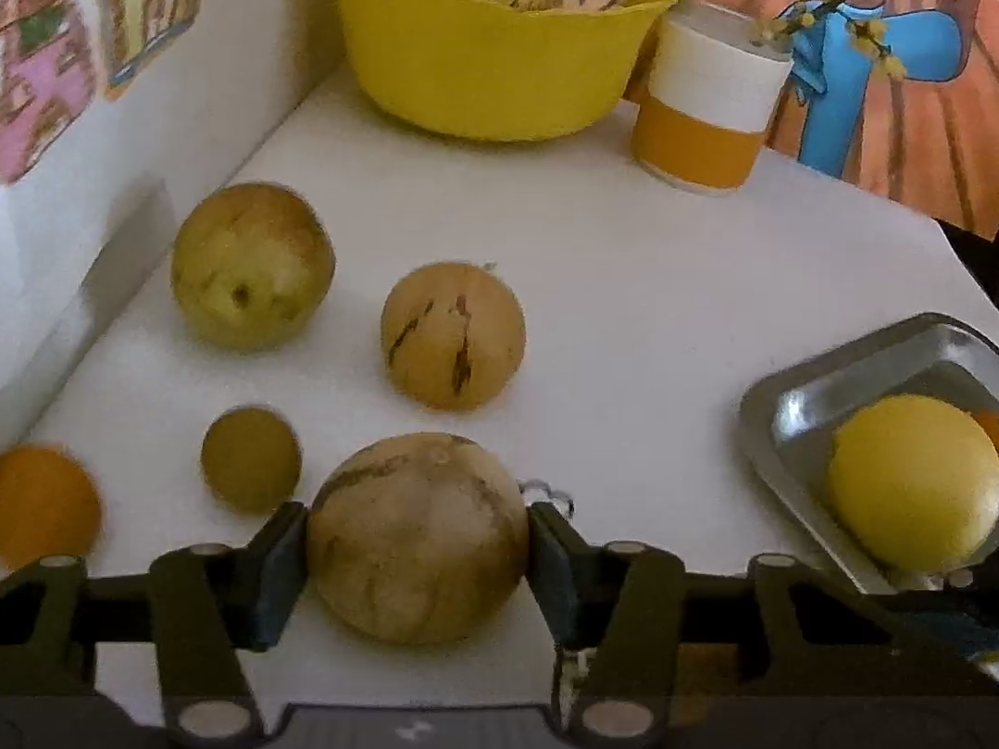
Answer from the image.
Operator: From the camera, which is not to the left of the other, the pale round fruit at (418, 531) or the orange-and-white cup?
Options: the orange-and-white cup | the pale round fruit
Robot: the orange-and-white cup
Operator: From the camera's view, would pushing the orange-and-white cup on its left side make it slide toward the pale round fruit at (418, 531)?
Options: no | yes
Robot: no
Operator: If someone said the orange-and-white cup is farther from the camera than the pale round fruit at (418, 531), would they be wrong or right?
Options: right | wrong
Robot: right
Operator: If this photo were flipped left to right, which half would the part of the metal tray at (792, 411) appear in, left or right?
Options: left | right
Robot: left
